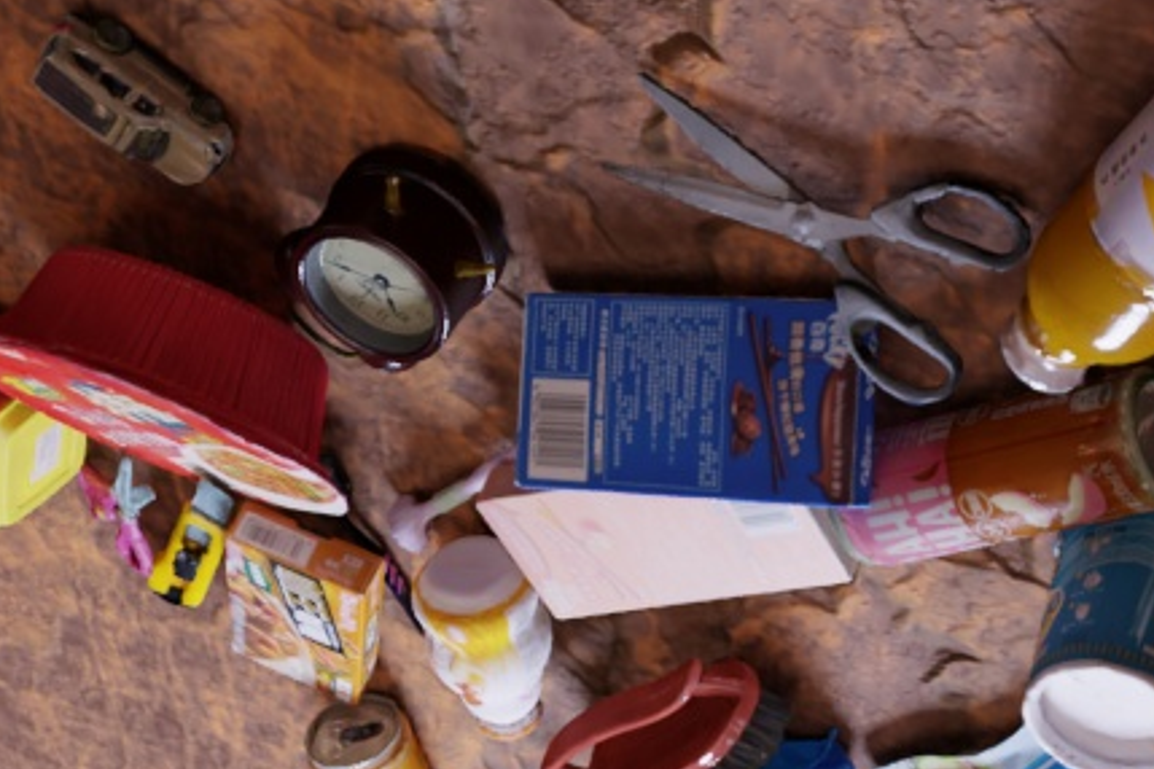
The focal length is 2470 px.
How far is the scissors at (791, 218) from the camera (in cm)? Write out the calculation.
Edges: (639, 83), (1032, 237)
Actual size across the view ≈ 16.6 cm
Size in pixels = √((1032 − 639)² + (237 − 83)²) = 422 px
Distance from the camera = focal length × actual size / size in pixels = 2470 × 16.6 / 422 = 97.2 cm
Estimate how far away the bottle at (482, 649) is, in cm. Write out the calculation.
Edges: (424, 557), (535, 722)
Actual size across the view ≈ 9.8 cm
Size in pixels = √((535 − 424)² + (722 − 557)²) = 199 px
Distance from the camera = focal length × actual size / size in pixels = 2470 × 9.8 / 199 = 121.6 cm
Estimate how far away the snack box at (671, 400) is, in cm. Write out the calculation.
Edges: (522, 386), (874, 406)
Actual size across the view ≈ 14.8 cm
Size in pixels = √((874 − 522)² + (406 − 386)²) = 353 px
Distance from the camera = focal length × actual size / size in pixels = 2470 × 14.8 / 353 = 103.6 cm
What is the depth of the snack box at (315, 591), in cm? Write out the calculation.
Edges: (222, 569), (378, 636)
Actual size across the view ≈ 8.6 cm
Size in pixels = √((378 − 222)² + (636 − 569)²) = 170 px
Distance from the camera = focal length × actual size / size in pixels = 2470 × 8.6 / 170 = 125.0 cm
